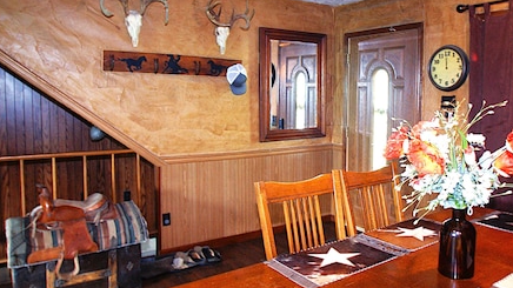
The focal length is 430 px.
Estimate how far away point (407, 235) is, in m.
2.031
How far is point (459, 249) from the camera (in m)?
1.540
